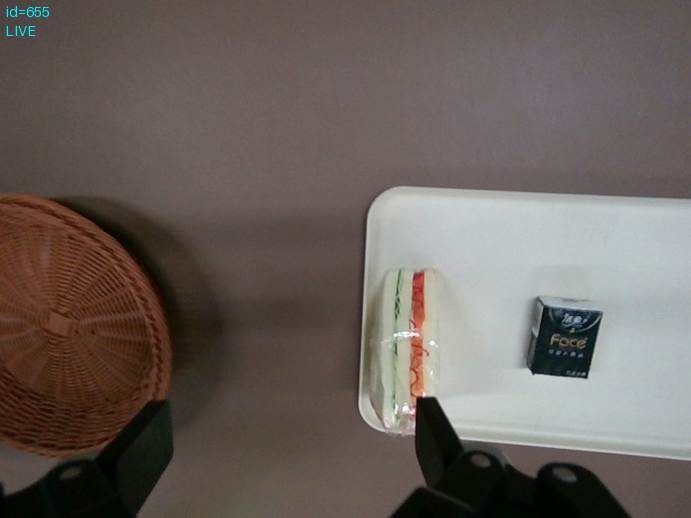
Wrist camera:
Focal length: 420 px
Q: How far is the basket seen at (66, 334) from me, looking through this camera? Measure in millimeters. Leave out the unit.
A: 464
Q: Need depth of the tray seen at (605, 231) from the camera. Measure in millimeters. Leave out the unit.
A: 390
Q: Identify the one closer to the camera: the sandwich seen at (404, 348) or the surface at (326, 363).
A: sandwich seen at (404, 348)
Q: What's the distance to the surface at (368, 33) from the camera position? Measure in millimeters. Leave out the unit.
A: 369
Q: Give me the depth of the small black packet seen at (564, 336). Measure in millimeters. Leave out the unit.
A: 390
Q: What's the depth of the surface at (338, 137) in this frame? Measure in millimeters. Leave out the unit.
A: 394
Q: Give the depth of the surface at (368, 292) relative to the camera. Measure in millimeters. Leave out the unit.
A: 430
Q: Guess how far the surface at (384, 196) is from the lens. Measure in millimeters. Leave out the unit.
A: 402
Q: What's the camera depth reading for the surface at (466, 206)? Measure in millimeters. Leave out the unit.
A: 397
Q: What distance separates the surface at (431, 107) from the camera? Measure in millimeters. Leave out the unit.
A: 379
